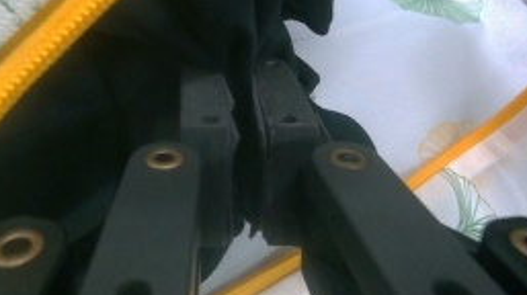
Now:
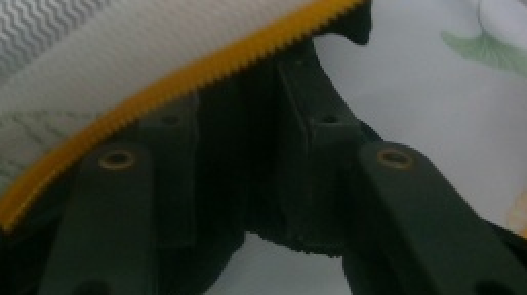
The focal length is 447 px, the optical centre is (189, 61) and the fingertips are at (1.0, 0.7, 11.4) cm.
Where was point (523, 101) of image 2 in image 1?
[452, 45]
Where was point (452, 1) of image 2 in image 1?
out of view
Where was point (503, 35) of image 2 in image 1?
out of view
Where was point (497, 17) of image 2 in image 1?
out of view
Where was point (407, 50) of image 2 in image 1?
out of view
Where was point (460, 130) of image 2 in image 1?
[390, 70]
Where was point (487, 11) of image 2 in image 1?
out of view
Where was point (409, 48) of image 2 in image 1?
out of view
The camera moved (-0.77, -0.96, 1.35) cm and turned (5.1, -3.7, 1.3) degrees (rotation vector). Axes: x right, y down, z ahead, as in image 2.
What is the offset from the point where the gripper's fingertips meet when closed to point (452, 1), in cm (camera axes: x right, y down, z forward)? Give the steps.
Match in image 1: out of view, so can't triangulate
Depth ≈ 25.6 cm
Right of the camera ≈ 15.2 cm
Down from the camera ≈ -3.5 cm
From the fingertips = (right, down, depth) − fingertips = (15.2, -3.5, 25.6) − (1.0, 0.7, 11.4) = (14.2, -4.2, 14.2) cm
Between the fingers? no
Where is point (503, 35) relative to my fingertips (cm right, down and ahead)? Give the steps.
Match in image 1: out of view, so can't triangulate
Depth ≈ 25.0 cm
Right of the camera ≈ 17.8 cm
Down from the camera ≈ -1.5 cm
From the fingertips = (right, down, depth) − fingertips = (17.8, -1.5, 25.0) − (1.0, 0.7, 11.4) = (16.8, -2.2, 13.6) cm
Between the fingers? no
